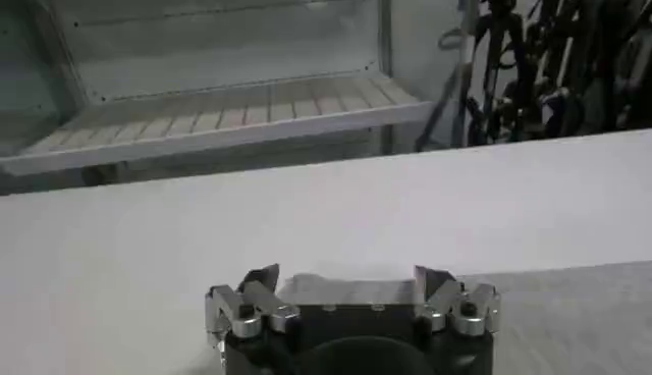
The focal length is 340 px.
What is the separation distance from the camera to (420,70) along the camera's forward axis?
1.06m

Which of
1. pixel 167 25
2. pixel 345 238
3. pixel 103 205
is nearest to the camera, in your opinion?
pixel 345 238

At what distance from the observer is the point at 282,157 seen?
3.470 ft

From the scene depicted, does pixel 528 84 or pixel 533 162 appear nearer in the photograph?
pixel 533 162

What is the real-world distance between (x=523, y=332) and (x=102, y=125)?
36.79 inches

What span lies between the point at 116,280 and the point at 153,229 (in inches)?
2.55

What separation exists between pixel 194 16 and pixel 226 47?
11.2 centimetres

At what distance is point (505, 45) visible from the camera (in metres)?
0.82

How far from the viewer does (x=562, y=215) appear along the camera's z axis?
0.28 meters

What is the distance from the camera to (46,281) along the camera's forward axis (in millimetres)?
267

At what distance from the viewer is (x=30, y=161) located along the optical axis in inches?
26.69

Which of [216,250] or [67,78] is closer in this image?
[216,250]

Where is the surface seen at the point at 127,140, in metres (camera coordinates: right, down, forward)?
(-0.428, -0.111, 0.718)

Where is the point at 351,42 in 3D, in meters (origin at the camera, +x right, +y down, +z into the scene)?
(0.077, -0.460, 1.030)

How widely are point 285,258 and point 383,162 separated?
0.18 m

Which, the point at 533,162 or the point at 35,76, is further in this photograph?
the point at 35,76

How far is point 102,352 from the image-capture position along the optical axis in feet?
0.69

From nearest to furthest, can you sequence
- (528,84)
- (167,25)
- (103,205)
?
(103,205), (528,84), (167,25)

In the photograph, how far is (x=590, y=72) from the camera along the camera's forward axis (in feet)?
3.48

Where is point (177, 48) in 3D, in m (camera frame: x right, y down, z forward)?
(-0.429, -0.413, 0.961)

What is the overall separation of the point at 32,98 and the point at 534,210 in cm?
111.7

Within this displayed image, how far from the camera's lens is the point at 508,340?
192 mm

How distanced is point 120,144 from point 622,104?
1.46 meters
